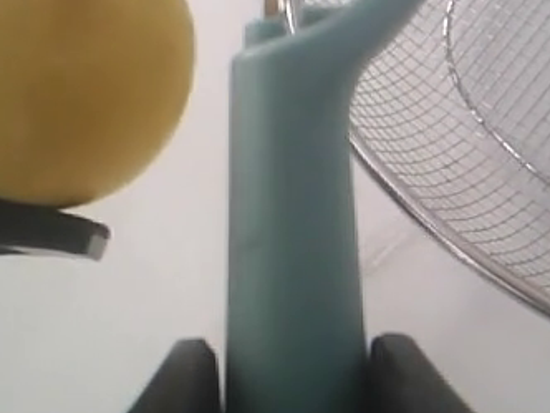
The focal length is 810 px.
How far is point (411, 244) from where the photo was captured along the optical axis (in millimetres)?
337

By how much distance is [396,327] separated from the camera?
12.89 inches

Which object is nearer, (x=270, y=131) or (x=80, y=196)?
(x=270, y=131)

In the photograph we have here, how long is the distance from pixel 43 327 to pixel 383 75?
204mm

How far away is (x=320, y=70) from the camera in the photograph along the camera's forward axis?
11.9 centimetres

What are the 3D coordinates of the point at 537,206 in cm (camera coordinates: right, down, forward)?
(10.1, 0.0, 31.6)

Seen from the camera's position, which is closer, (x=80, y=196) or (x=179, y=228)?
(x=80, y=196)

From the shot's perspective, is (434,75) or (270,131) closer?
(270,131)

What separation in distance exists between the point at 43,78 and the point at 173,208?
26.7 centimetres

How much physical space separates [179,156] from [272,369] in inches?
12.07

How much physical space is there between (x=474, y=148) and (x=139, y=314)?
0.169m

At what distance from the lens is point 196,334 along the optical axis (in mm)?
363

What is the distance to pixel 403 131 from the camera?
35.1 cm

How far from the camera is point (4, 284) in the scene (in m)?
0.424

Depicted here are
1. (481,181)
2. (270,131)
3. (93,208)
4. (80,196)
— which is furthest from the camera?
(93,208)

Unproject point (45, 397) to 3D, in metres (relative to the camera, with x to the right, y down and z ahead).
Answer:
(-0.108, 0.090, 0.388)

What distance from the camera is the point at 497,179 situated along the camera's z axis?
1.071 feet

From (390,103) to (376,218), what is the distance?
51 mm

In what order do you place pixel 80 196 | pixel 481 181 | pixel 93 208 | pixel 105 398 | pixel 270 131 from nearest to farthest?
pixel 270 131 → pixel 80 196 → pixel 481 181 → pixel 105 398 → pixel 93 208

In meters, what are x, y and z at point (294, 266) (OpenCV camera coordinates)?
(0.003, 0.008, 0.110)

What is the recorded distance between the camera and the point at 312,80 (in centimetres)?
11.8

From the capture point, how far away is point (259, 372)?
10.2 centimetres

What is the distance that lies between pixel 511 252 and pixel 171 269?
155 millimetres
